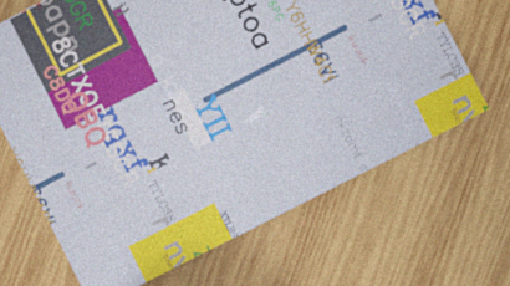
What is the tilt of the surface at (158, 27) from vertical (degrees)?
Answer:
90 deg
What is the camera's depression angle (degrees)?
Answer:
88 deg
